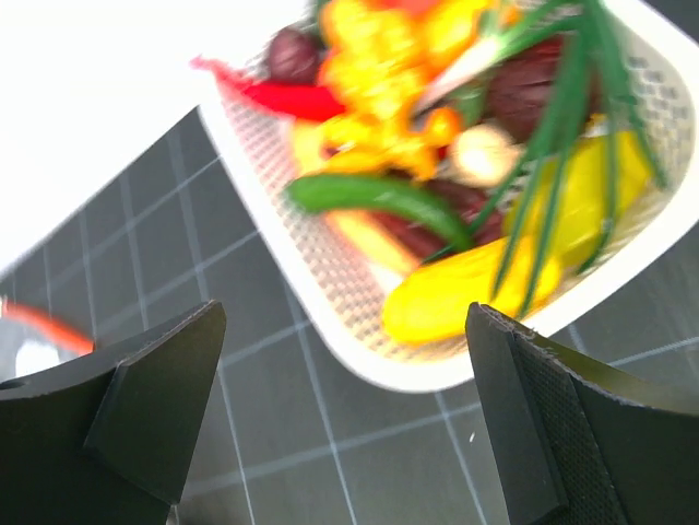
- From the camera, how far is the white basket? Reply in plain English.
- Close to 298 millimeters.
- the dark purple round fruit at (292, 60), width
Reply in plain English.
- Maybe 47 millimeters.
